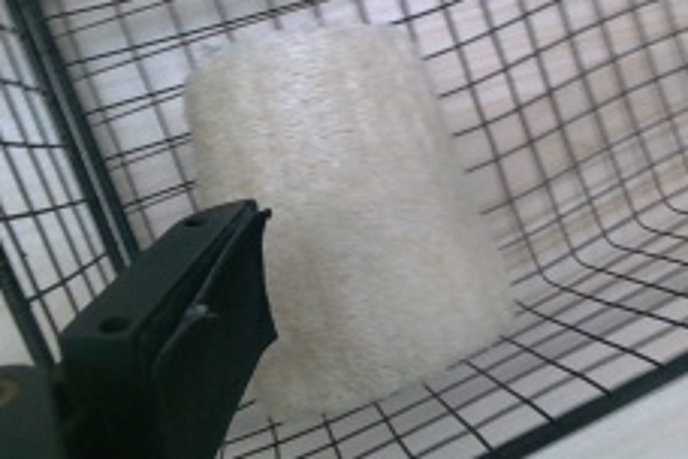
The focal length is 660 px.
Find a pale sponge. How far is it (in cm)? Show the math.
Pixel: (315, 119)
Edge pixels: (293, 33), (396, 387)
Size in pixels = sqrt((396 - 293)**2 + (387 - 33)**2) = 369 px
Actual size ~ 7.4 cm
Depth = focal length * actual size / size in pixels = 660 * 7.4 / 369 = 13.2 cm
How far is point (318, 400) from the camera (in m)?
0.131
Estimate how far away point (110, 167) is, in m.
0.174
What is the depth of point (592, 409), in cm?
12.6
